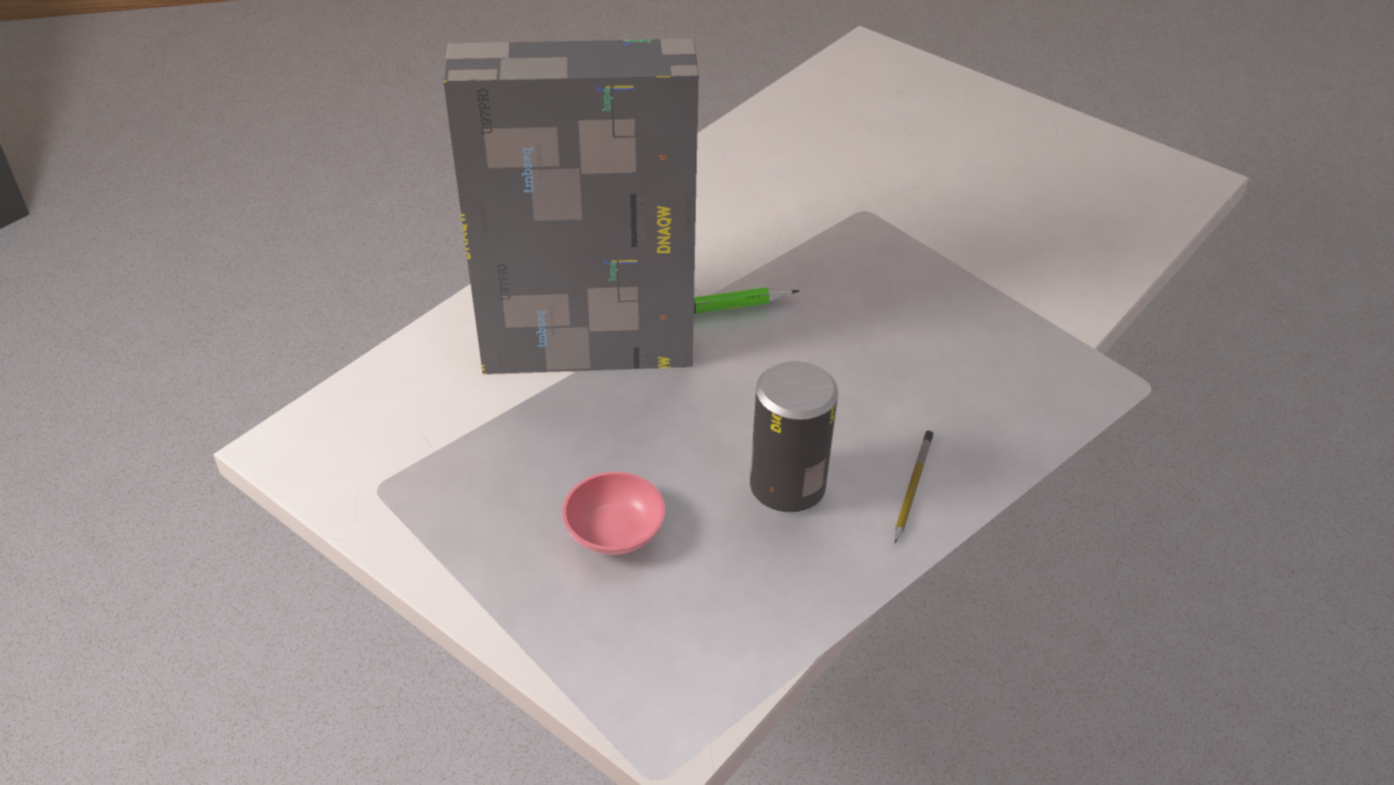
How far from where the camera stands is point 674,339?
1.206 metres

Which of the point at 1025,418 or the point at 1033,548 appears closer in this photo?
the point at 1025,418

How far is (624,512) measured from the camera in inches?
43.20

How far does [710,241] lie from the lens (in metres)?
1.374

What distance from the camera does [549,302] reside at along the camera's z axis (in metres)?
1.165

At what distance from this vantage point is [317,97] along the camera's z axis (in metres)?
2.860

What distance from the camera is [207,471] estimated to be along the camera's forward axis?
81.18 inches

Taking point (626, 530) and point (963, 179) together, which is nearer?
point (626, 530)

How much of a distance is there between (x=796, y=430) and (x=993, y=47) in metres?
2.293

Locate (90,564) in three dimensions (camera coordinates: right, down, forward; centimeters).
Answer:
(-89.9, 25.5, 192.6)

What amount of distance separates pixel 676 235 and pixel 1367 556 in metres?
1.400

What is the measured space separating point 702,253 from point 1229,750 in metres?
1.014

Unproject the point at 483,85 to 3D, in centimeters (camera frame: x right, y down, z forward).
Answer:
(-16.6, -23.8, 100.8)

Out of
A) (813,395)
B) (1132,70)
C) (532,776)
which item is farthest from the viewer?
(1132,70)

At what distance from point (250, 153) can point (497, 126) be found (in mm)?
1854

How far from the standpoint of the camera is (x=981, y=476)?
1.139m

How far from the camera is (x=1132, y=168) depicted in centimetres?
148.6
